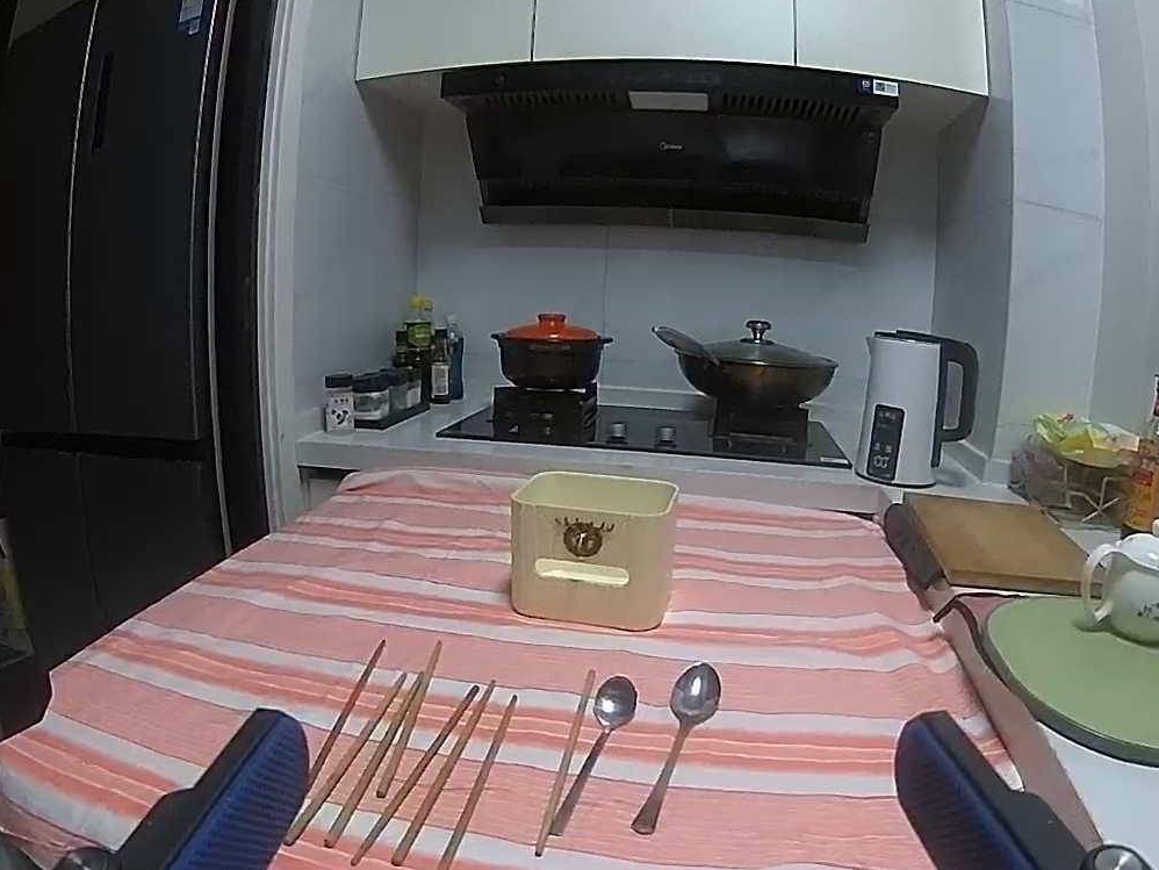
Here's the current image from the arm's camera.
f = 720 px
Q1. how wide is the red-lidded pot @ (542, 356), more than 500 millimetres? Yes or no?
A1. No

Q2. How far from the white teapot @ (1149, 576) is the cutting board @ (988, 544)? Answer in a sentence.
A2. Measured in 3D, the distance from the cutting board @ (988, 544) to the white teapot @ (1149, 576) is 269 millimetres.

